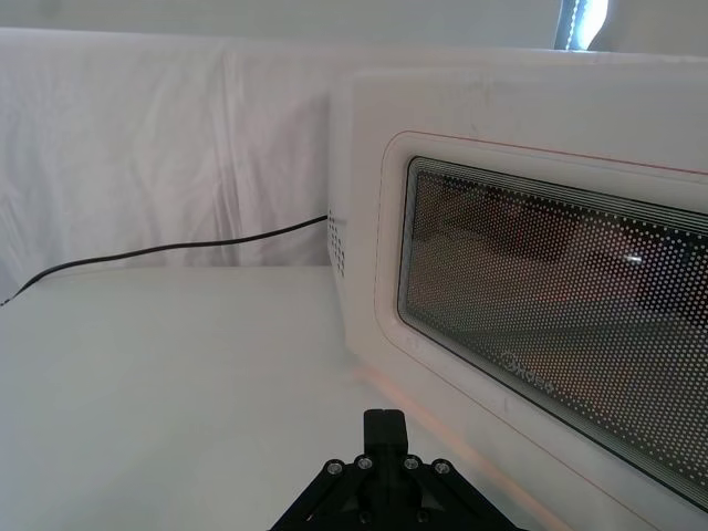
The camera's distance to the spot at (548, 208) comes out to 222 mm.
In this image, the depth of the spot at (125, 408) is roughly 353 mm.
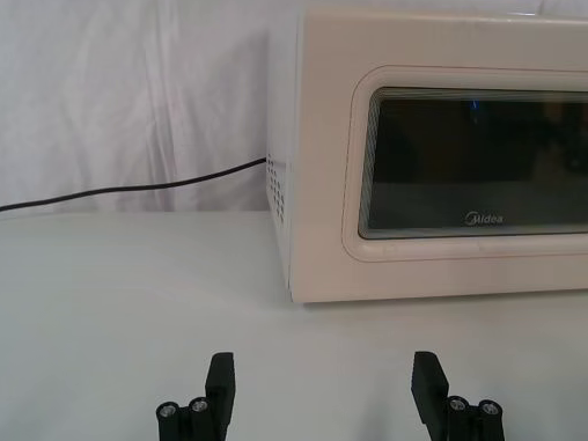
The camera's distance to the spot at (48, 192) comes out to 660 mm.
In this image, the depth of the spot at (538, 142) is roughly 373 mm.
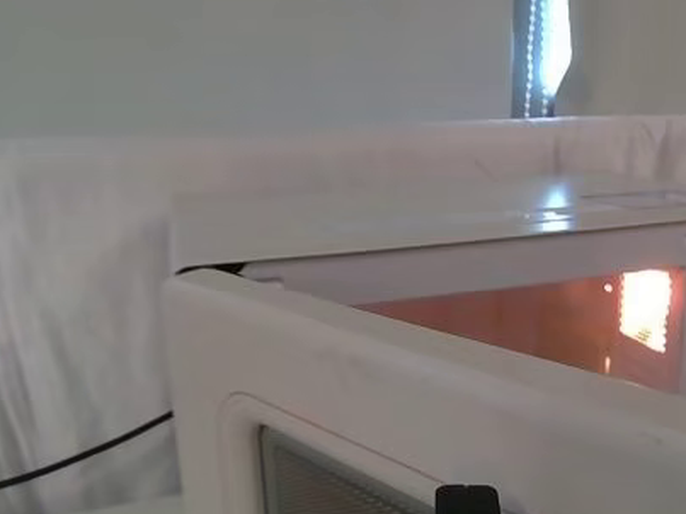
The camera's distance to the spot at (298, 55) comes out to 869 mm.
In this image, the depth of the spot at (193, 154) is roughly 623 mm.
